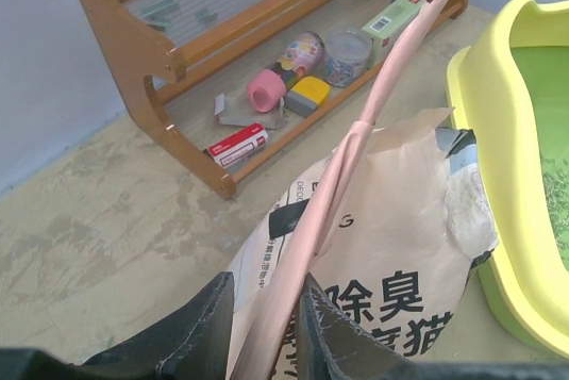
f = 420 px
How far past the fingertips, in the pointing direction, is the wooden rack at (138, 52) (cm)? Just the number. 28.0
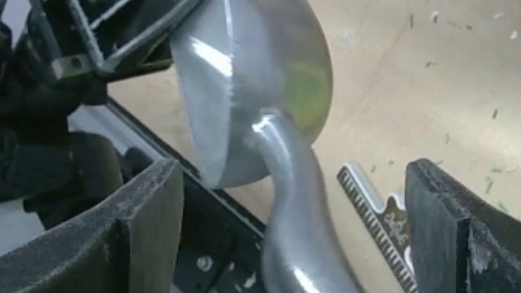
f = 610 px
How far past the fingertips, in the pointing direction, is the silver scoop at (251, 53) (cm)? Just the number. 4.9
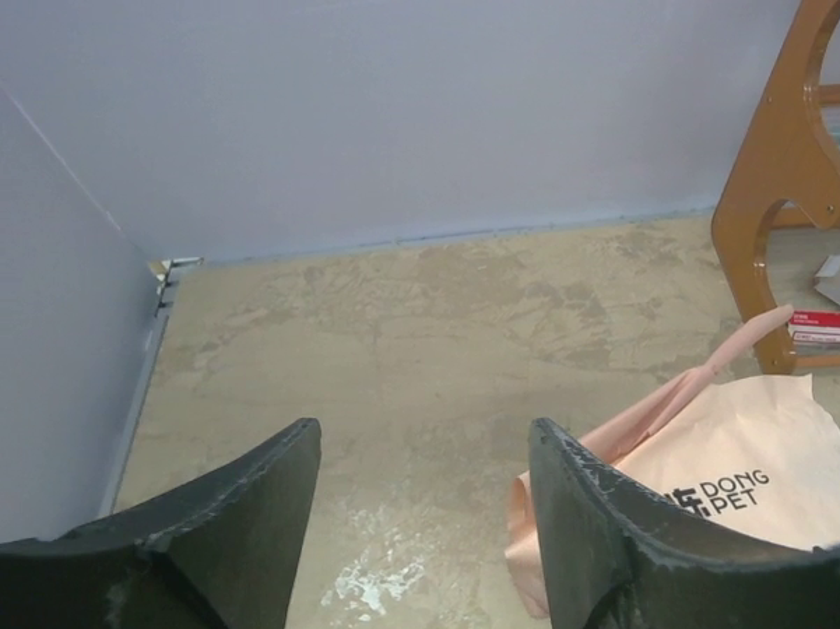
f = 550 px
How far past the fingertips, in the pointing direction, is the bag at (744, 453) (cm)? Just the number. 4.1
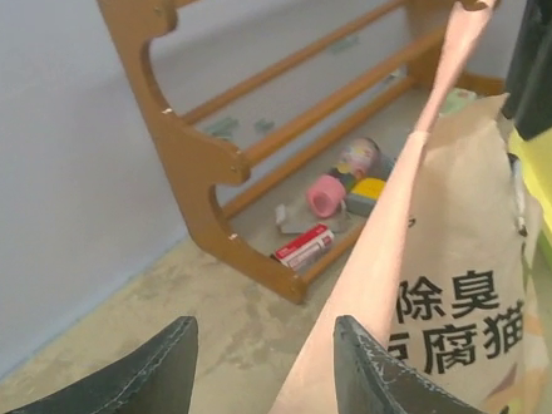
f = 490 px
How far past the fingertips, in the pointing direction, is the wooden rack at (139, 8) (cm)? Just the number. 33.1
